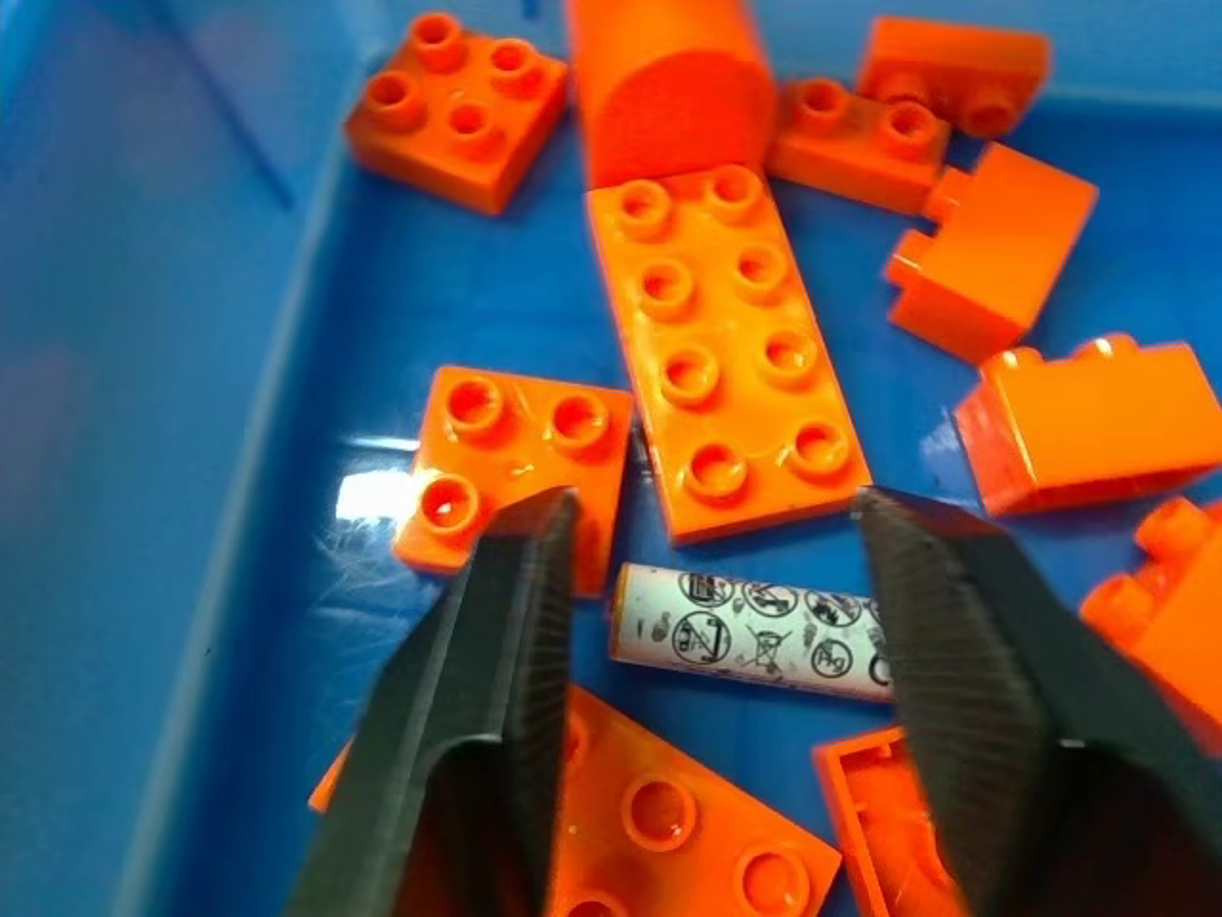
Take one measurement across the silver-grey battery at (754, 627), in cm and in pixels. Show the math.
Physical size ≈ 1.4 cm
Edge pixels: (747, 679), (762, 583)
Apparent size = √((762 - 747)² + (679 - 583)²) = 97 px
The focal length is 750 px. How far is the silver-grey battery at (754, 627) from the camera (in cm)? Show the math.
Depth = focal length · physical size / apparent size = 750 · 1.4 / 97 = 10.8 cm
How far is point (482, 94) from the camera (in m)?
0.141
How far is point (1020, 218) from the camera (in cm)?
12.7
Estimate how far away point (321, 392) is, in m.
0.126
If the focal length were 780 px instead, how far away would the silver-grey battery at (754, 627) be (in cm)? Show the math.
Depth = focal length · physical size / apparent size = 780 · 1.4 / 97 = 11.3 cm
